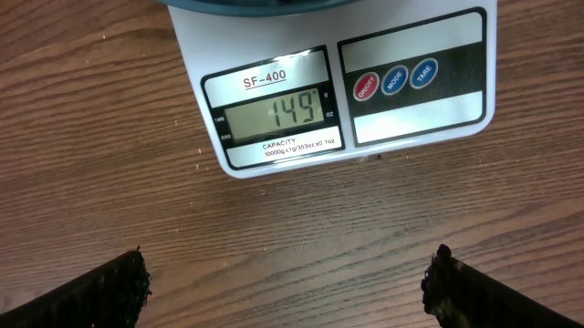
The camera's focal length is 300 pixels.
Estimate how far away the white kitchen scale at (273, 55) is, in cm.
15.4
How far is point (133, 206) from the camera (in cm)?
20.8
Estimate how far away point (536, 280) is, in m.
0.19
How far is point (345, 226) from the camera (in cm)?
19.6
